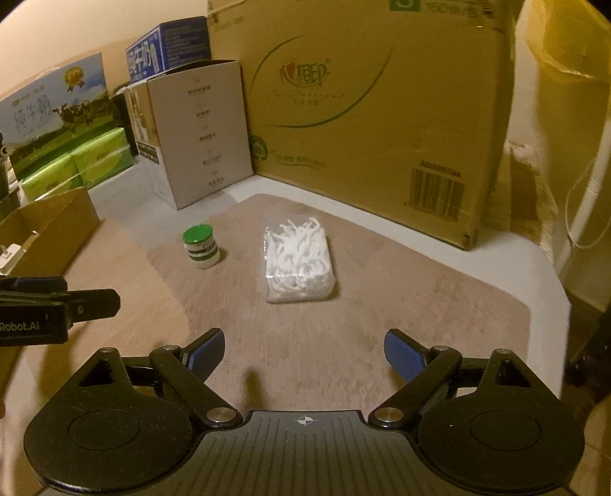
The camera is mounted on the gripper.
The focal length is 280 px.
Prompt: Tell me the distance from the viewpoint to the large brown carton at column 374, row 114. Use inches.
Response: 9.5in

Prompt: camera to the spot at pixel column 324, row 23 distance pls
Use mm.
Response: 207mm

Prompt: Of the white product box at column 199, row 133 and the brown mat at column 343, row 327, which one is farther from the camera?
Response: the white product box

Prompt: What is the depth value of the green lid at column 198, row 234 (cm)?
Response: 25.2cm

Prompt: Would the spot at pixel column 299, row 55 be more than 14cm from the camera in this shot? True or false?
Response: true

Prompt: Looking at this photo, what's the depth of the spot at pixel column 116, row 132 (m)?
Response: 0.464m

